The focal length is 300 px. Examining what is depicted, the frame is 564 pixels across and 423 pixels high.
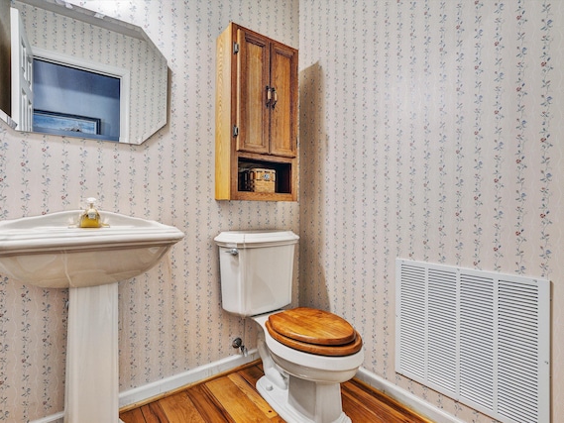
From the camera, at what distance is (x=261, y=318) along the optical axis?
5.06 feet

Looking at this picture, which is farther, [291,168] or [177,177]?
[291,168]

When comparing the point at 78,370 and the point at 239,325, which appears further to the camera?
the point at 239,325

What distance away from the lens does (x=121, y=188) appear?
1.31 meters

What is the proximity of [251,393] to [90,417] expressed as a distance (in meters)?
0.70

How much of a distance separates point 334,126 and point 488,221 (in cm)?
92

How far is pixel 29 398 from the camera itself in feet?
3.68

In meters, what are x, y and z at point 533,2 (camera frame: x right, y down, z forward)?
(0.85, -0.71, 1.07)

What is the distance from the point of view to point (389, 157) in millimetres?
1484

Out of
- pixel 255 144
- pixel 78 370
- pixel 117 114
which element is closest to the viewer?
pixel 78 370

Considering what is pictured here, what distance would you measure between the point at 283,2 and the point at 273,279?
5.59 ft

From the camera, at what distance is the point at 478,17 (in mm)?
1197

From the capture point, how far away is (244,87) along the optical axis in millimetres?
1511

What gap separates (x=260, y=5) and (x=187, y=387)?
7.05 ft

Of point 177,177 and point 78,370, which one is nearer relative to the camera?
point 78,370

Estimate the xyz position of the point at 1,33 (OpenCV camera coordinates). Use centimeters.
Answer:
(-102, -65, 106)

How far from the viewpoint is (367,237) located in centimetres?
158

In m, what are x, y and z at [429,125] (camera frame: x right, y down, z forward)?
(0.64, -0.37, 1.34)

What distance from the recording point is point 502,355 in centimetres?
112

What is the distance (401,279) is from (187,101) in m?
1.35

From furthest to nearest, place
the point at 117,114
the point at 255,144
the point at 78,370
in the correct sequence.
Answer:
the point at 255,144 > the point at 117,114 > the point at 78,370

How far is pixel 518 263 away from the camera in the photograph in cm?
109

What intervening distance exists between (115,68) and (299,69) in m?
1.13
